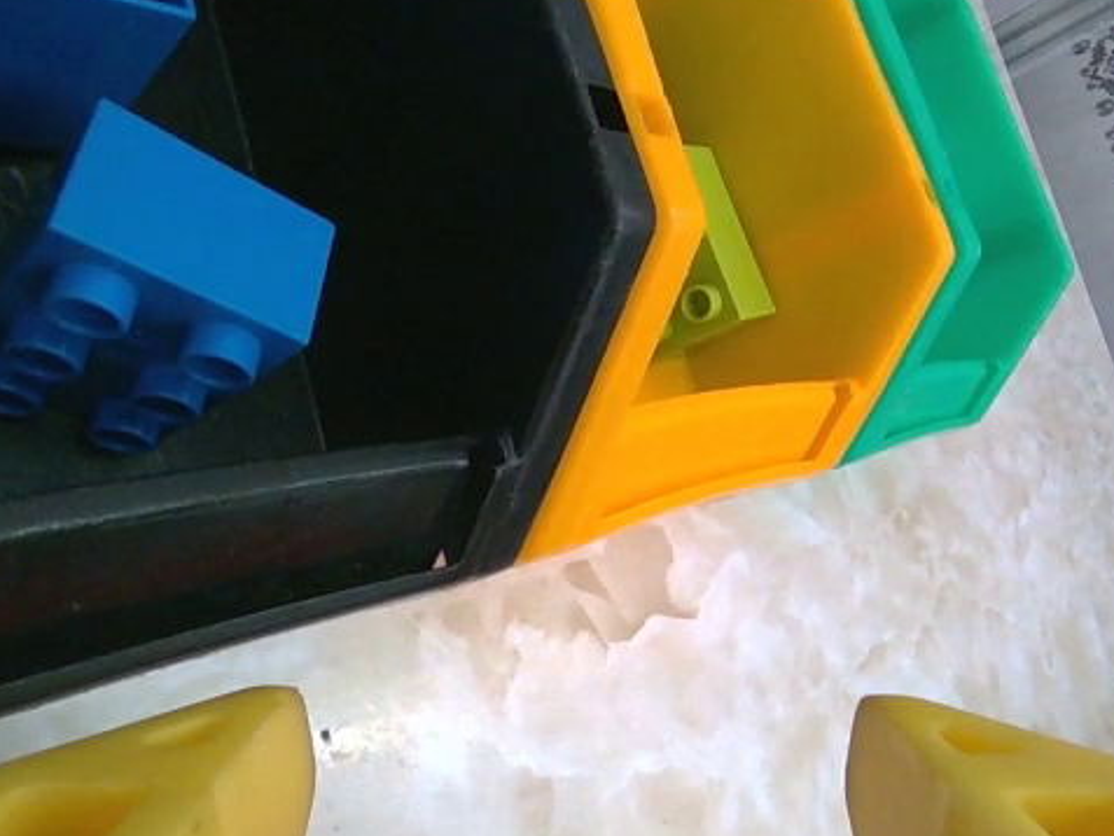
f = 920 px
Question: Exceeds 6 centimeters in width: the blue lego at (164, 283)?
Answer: No

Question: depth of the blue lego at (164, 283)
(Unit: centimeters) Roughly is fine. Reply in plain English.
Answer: 11 centimeters from the camera.

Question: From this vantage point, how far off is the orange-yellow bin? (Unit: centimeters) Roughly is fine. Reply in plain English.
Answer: 24 centimeters, roughly.

